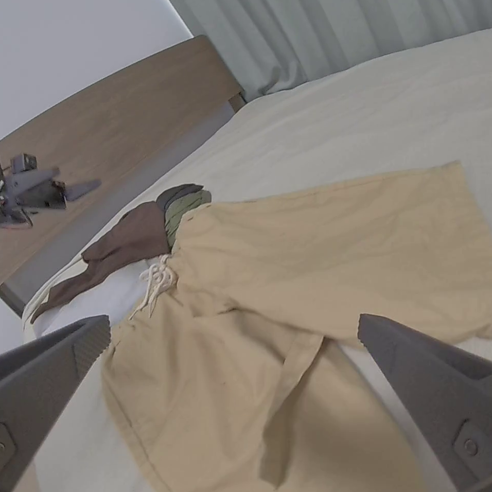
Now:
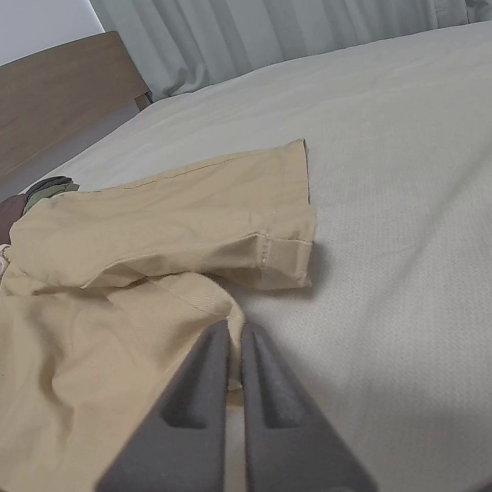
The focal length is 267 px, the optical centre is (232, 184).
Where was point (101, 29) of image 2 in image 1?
[189, 33]
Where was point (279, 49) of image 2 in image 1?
[374, 43]
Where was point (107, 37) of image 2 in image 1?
[198, 42]
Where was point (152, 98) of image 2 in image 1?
[246, 97]
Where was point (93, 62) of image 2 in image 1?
[188, 67]
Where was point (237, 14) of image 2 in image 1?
[330, 11]
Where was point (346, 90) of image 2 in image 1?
[472, 100]
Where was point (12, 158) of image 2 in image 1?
[124, 164]
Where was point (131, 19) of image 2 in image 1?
[220, 22]
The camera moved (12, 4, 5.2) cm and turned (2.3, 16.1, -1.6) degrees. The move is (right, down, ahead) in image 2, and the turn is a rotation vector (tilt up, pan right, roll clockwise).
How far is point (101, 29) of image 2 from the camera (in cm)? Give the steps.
Same point in image 1: (189, 33)
Lens distortion: too large to triangulate
Estimated depth ≈ 124.9 cm
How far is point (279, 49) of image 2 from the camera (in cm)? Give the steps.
Same point in image 1: (374, 43)
Lens distortion: too large to triangulate
Estimated depth ≈ 104.8 cm
